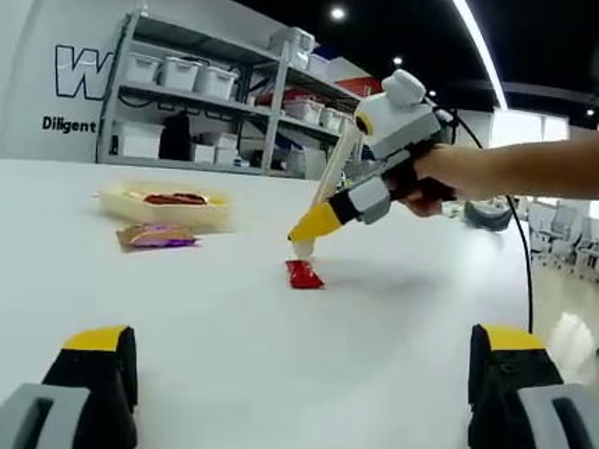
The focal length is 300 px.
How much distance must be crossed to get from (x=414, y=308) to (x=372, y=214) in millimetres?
97

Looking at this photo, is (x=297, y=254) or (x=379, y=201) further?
(x=297, y=254)

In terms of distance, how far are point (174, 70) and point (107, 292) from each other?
2252 mm

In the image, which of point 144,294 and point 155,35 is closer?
point 144,294

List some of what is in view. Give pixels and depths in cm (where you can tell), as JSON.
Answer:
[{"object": "black cable", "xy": [528, 272]}, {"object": "white table", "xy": [60, 285], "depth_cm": 16.4}, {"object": "shallow yellowish container", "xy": [130, 205], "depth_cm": 32.0}]

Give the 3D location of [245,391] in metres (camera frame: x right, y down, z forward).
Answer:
(-0.026, 0.083, 0.128)

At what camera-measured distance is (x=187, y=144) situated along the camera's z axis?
246.3 centimetres

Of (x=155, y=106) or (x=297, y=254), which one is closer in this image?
(x=297, y=254)

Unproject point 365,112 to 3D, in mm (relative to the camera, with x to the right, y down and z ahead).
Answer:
(67, -112, 275)

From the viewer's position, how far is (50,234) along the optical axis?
0.781 feet

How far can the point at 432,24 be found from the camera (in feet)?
9.448

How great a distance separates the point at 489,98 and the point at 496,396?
19.632 feet

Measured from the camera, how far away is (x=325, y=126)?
314.8 centimetres

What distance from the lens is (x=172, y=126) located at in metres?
2.361

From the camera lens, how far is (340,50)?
12.253 feet

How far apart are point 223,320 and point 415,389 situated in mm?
130

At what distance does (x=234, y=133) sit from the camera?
9.833ft

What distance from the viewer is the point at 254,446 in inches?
3.71
